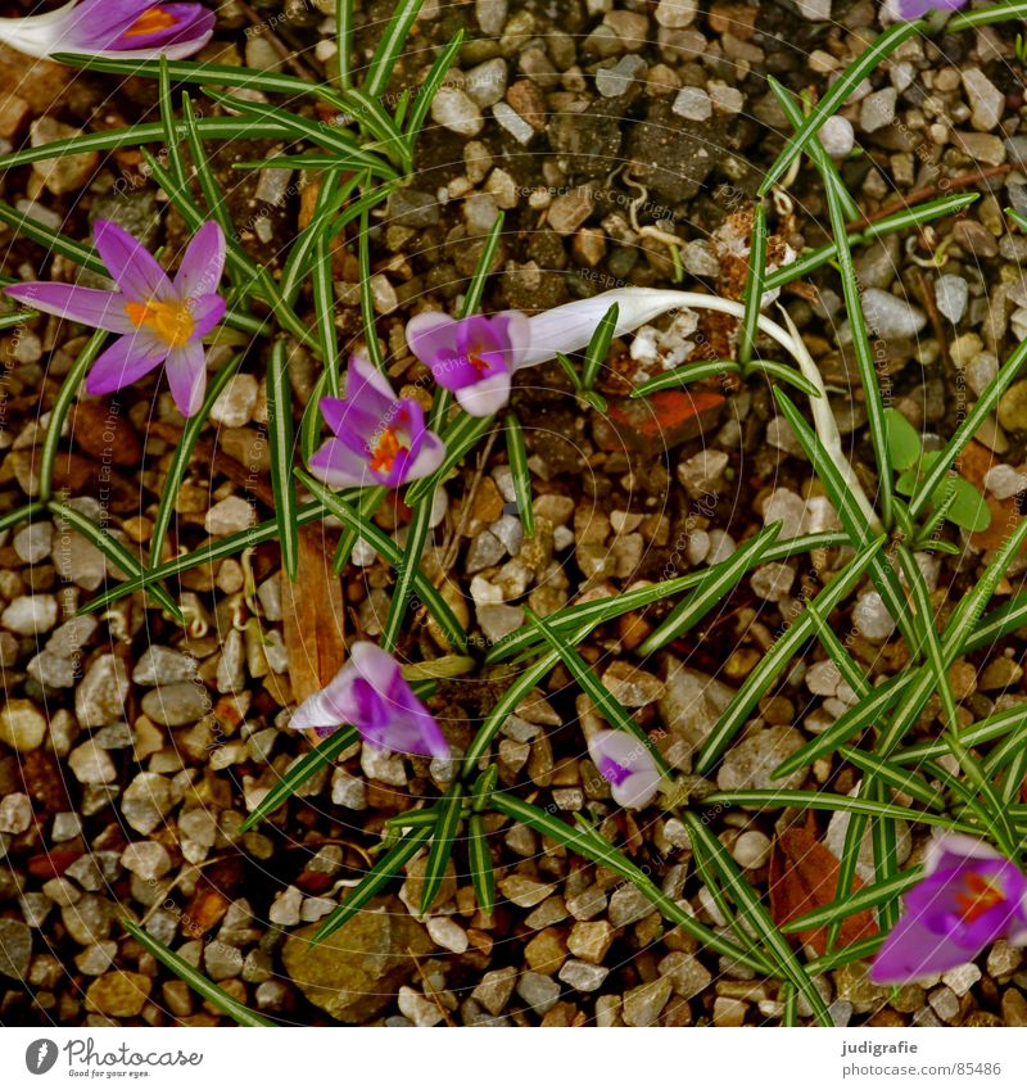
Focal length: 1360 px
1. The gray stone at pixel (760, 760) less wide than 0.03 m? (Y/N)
Y
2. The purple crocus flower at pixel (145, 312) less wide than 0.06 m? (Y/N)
Y
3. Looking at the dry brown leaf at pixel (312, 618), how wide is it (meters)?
Around 0.013 m, I'd say.
